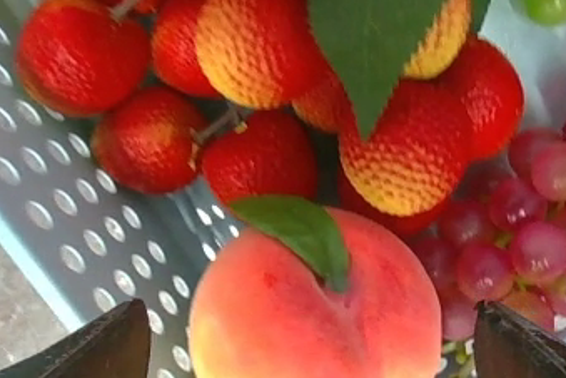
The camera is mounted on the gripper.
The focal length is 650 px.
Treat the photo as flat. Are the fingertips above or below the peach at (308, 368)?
above
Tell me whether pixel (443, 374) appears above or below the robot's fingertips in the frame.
below
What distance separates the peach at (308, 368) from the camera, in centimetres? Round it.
17
